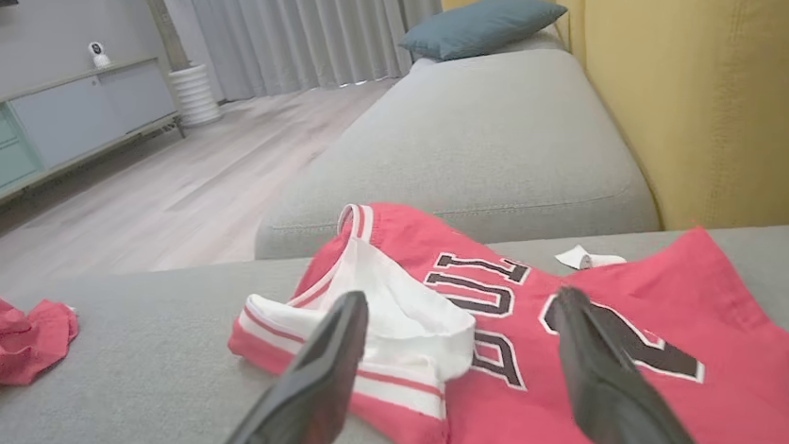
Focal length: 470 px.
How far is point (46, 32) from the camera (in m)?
2.387
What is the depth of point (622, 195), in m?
0.578
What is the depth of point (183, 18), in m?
3.376
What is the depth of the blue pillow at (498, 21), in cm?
163.1
